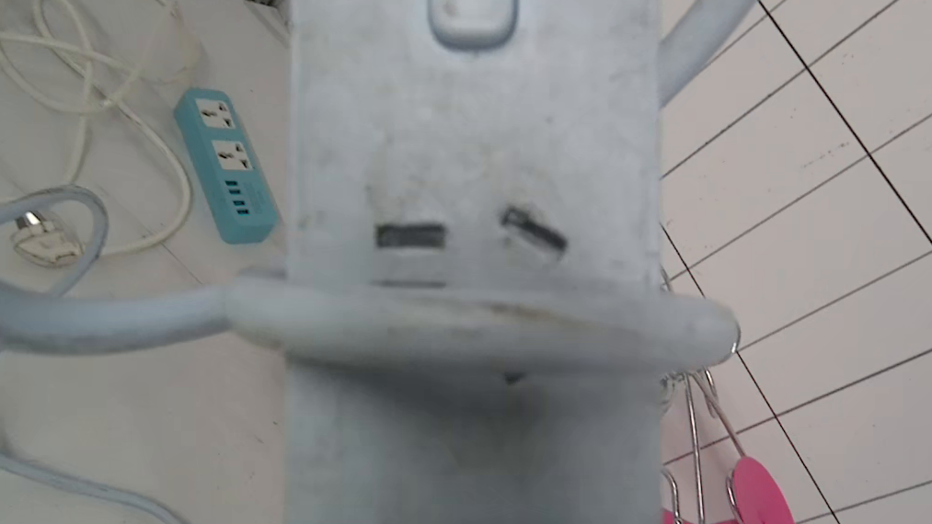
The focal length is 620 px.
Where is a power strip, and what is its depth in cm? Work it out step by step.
Location: (211, 126)
Opposite edges: (196, 88), (256, 242)
Span in the image = sqrt((256 - 196)^2 + (242 - 88)^2) = 165 px
Real span ≈ 16.3 cm
Distance = focal length * real span / span in the image = 620 * 16.3 / 165 = 61.2 cm
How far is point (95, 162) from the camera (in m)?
0.55
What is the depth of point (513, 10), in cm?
7.9
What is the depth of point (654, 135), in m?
0.08
